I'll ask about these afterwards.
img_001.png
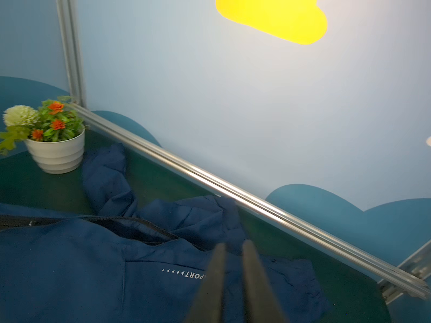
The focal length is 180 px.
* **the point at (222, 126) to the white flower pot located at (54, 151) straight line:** 451 mm.
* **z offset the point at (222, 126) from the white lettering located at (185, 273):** 174 mm.
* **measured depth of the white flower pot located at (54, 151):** 513 mm.
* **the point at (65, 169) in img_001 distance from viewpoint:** 570 mm.
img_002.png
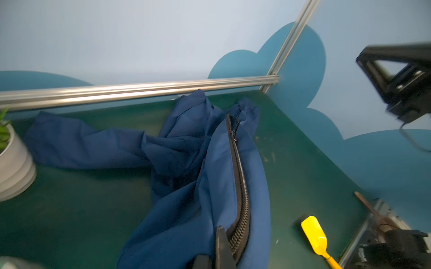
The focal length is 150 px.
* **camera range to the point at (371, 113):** 569 mm.
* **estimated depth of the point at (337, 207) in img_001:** 479 mm.
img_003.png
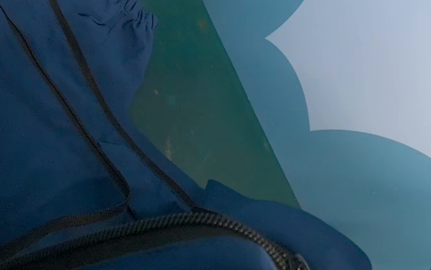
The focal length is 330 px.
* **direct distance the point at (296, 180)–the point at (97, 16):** 498 mm.
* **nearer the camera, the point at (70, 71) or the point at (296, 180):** The point at (70, 71).
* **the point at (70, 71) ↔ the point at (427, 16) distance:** 554 mm.
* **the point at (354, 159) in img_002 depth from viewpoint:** 645 mm.
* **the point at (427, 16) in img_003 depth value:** 511 mm.
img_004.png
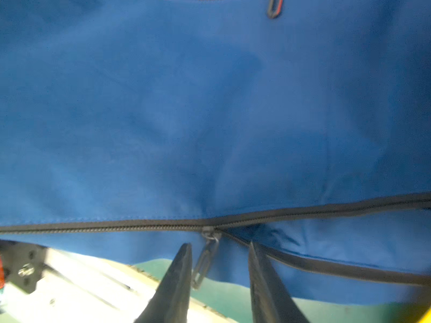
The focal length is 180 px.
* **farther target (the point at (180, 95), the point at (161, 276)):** The point at (161, 276).
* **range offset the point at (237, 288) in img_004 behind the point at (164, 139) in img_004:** 62 mm.
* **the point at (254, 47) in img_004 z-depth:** 114 mm.
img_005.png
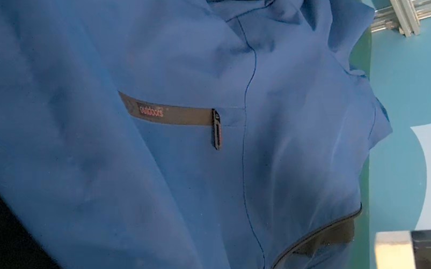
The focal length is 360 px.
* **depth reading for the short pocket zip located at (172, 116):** 253 mm.
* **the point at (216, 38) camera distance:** 280 mm.
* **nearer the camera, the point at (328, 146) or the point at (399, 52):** The point at (328, 146).
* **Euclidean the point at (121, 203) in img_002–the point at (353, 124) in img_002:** 861 mm.
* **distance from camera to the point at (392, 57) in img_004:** 106 mm.
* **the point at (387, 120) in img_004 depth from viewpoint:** 111 mm.
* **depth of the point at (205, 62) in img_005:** 273 mm.
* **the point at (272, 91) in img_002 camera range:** 854 mm.
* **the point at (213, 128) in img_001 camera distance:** 557 mm.
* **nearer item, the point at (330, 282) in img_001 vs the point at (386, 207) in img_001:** The point at (386, 207) in img_001.
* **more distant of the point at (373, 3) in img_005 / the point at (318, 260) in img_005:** The point at (373, 3) in img_005.
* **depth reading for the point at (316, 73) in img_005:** 361 mm.
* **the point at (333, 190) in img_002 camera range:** 586 mm.
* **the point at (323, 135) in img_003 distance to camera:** 668 mm.
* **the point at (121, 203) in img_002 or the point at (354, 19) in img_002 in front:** The point at (121, 203) in img_002.
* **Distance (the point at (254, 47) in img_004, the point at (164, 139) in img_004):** 82 mm.
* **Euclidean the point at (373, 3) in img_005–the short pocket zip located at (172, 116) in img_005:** 746 mm.
